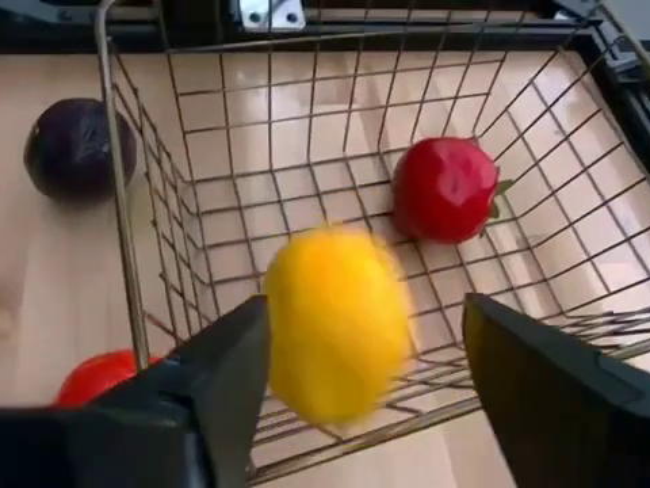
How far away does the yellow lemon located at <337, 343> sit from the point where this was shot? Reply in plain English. Depth: 12 centimetres.
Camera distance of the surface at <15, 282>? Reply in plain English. Roughly 26 centimetres from the viewpoint.
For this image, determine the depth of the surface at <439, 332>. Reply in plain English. Around 29 centimetres.
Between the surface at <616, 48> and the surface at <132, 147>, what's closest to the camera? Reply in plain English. It's the surface at <132, 147>.
